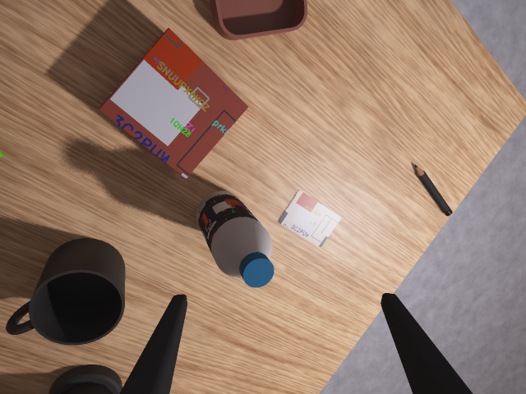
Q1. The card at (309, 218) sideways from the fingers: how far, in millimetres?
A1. 63 mm to the right

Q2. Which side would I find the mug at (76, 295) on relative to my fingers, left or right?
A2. left

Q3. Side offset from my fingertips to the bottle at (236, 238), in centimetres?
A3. 3.1 cm to the left

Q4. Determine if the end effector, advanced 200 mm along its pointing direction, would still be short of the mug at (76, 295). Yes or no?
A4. yes

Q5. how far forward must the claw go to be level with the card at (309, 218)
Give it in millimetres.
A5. 350 mm

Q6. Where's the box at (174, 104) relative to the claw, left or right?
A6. left

